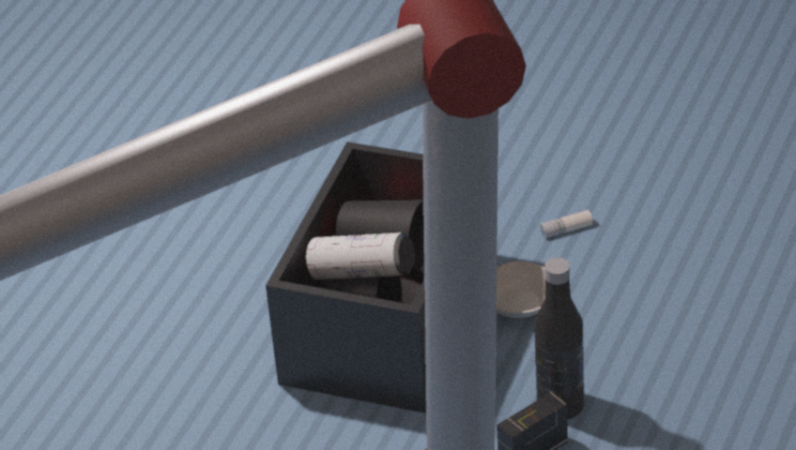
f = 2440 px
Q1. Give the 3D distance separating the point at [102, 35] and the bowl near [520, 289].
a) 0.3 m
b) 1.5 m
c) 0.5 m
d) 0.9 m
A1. d

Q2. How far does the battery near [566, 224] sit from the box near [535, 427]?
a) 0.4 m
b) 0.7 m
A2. a

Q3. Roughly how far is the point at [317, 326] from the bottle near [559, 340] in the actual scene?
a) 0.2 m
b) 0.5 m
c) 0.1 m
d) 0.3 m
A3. d

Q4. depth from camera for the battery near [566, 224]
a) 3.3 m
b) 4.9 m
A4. a

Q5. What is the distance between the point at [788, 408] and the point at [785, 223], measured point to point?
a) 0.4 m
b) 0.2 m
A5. a

